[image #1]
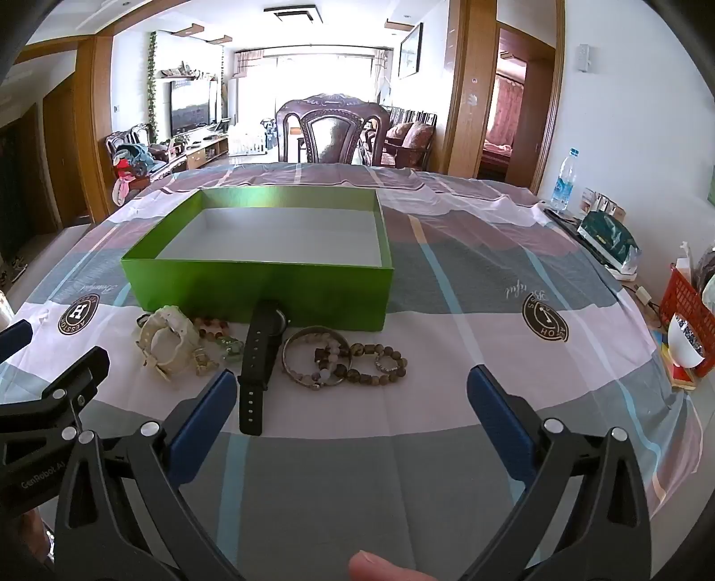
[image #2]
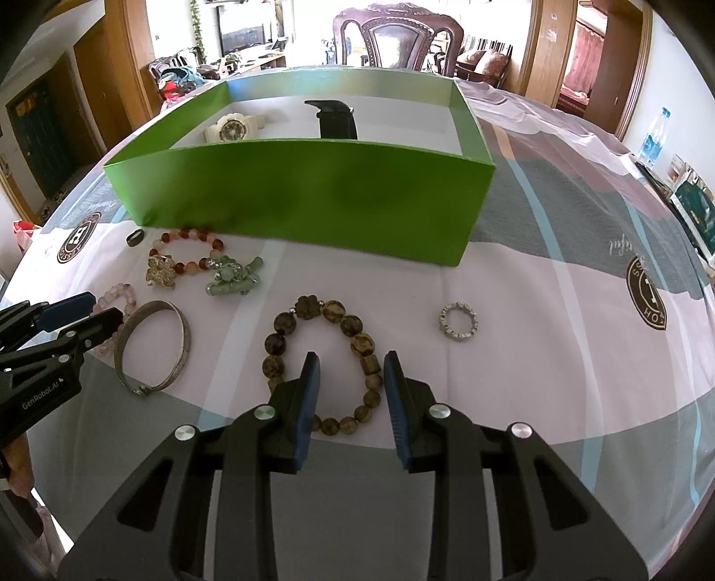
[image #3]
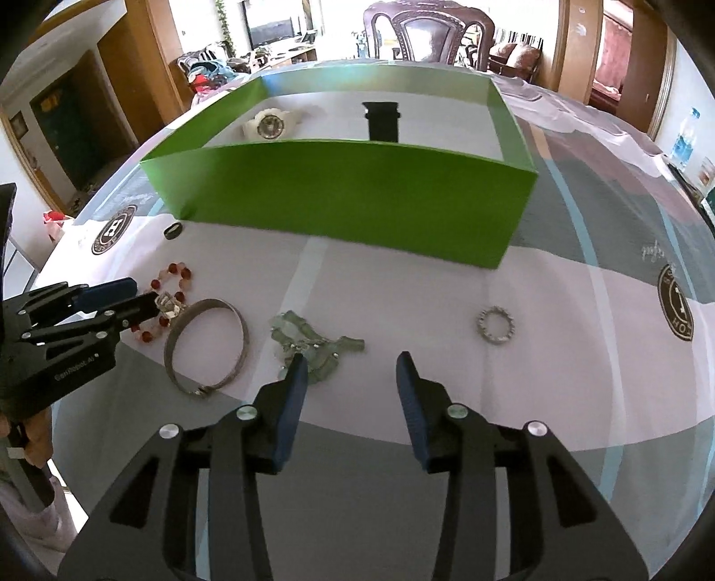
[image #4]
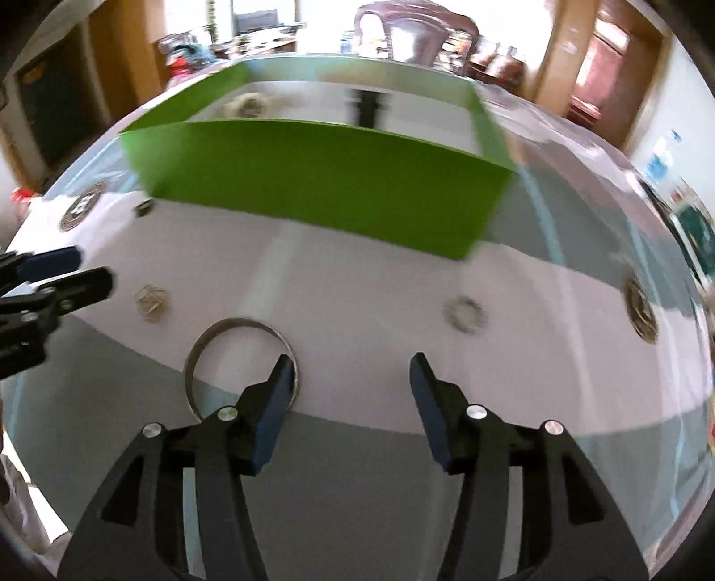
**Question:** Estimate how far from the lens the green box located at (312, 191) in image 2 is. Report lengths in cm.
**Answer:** about 13.6 centimeters

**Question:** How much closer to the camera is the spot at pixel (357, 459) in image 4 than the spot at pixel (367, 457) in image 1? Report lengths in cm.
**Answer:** 6.2 centimeters

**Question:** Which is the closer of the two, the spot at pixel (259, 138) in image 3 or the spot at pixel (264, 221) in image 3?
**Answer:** the spot at pixel (264, 221) in image 3

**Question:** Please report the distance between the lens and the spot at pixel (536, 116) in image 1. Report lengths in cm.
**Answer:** about 206.8 centimeters

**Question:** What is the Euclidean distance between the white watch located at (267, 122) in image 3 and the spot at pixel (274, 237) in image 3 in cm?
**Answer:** about 15.7 centimeters

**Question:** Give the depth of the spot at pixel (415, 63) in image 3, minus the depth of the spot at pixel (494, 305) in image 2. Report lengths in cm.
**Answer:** 33.9 centimeters

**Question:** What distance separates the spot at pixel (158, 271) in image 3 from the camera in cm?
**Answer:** about 18.6 centimeters

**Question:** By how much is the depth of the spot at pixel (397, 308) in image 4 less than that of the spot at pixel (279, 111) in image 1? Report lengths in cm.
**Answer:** 74.3 centimeters

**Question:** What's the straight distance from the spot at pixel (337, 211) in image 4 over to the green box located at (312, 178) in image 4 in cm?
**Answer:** about 2.6 centimeters

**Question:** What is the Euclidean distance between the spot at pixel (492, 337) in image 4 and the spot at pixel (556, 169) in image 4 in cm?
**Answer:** about 28.1 centimeters

